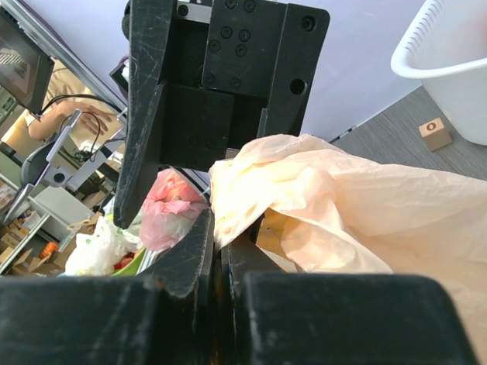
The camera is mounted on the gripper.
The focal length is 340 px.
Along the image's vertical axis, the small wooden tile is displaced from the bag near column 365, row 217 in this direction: up.
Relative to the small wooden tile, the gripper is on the left.
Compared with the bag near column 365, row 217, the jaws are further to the left in the image.
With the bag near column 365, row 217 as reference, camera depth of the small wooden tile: farther.
